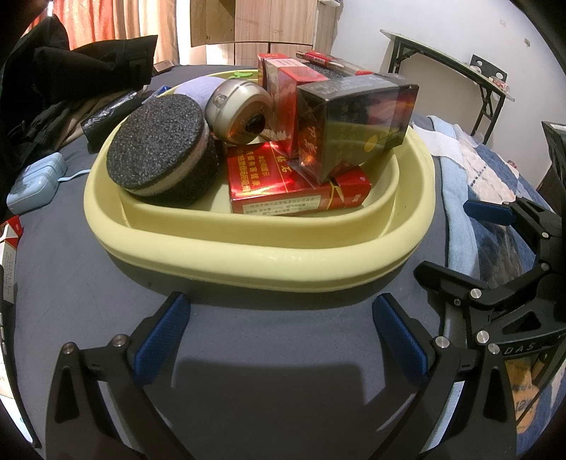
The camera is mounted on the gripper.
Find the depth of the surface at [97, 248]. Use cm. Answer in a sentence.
The depth of the surface at [97, 248] is 12.7 cm.
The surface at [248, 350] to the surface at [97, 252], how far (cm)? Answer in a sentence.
Measured point to point, the surface at [248, 350] and the surface at [97, 252] are 13.8 cm apart.
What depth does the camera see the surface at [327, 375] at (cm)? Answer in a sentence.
The camera sees the surface at [327, 375] at a depth of 9.6 cm.
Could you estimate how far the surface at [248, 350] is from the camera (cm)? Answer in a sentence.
From the viewpoint of this photo, the surface at [248, 350] is 10.2 cm away.
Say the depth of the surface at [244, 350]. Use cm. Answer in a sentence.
Along the camera's viewing axis, the surface at [244, 350] is 10.2 cm out.
